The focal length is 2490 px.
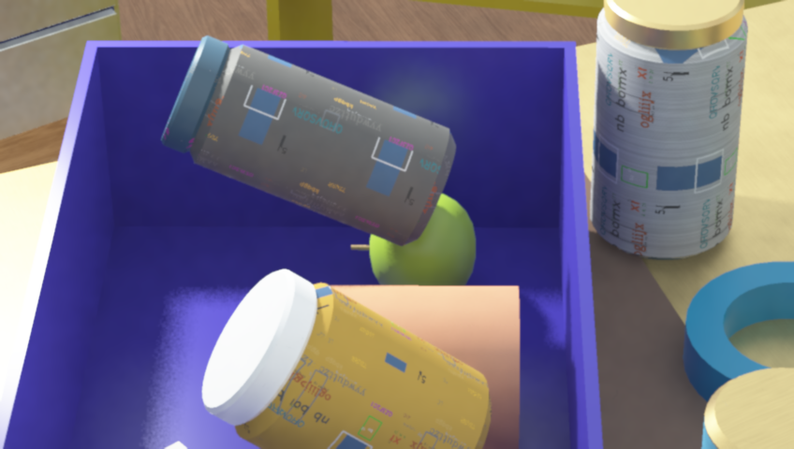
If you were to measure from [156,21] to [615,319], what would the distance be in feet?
6.929

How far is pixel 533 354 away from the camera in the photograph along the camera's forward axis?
1292 millimetres

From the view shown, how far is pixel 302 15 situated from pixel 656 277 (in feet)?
3.609

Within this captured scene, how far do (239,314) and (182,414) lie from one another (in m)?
0.175

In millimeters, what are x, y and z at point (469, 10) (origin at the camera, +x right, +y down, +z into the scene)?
(98, -290, 3375)

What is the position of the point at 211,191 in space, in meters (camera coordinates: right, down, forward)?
(-0.103, -0.018, 1.376)

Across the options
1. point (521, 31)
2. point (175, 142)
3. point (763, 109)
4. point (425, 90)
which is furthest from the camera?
point (521, 31)

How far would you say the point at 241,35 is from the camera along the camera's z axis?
3.331m

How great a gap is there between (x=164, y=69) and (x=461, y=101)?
0.524 feet

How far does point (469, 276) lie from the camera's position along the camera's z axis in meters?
1.315

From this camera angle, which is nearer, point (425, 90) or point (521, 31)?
point (425, 90)

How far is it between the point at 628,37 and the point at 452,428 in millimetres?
304

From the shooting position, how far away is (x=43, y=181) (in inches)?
56.48

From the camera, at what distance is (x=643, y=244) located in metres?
1.353

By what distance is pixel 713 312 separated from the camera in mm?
1285

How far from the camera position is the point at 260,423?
1.056m

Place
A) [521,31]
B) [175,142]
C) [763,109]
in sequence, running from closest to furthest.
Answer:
[175,142] < [763,109] < [521,31]

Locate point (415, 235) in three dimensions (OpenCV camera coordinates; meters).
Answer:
(0.009, 0.005, 1.252)

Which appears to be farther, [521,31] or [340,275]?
[521,31]

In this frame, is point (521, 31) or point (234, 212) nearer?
point (234, 212)

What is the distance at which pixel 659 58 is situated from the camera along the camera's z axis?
4.218 feet

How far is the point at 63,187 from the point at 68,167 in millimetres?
18

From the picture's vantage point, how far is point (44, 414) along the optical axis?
116.2 cm
